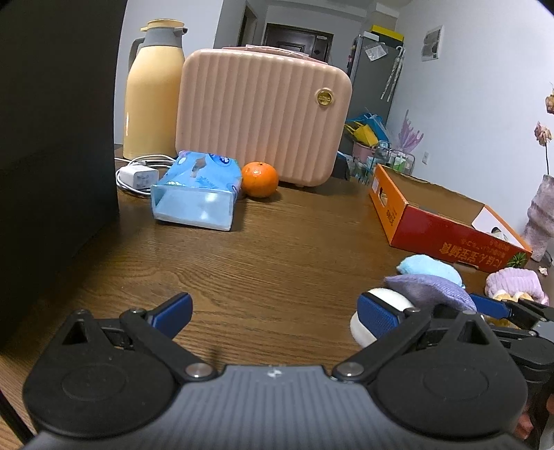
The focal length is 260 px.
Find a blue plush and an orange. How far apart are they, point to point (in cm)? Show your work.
Blue plush: pixel (418, 264), depth ≈ 27.4 cm
Orange: pixel (260, 177), depth ≈ 38.8 cm
Gap in the image plane ≈ 22.8 cm
Depth gap = 38.8 - 27.4 = 11.4 cm
Straight-line distance = sqrt(gap in the image plane^2 + depth gap^2) = sqrt(22.8^2 + 11.4^2) = 25.5 cm
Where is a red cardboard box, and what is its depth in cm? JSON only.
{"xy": [424, 217], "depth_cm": 32.4}
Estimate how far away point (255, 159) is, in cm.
44.8
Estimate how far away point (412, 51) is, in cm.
191.5
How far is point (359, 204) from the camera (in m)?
0.476
